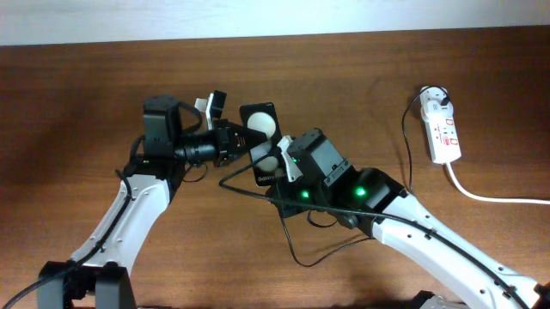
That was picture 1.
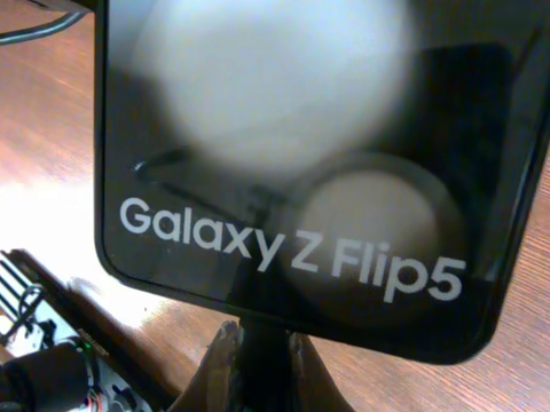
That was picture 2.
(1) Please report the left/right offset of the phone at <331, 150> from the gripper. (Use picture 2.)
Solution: Right: 0.9 centimeters
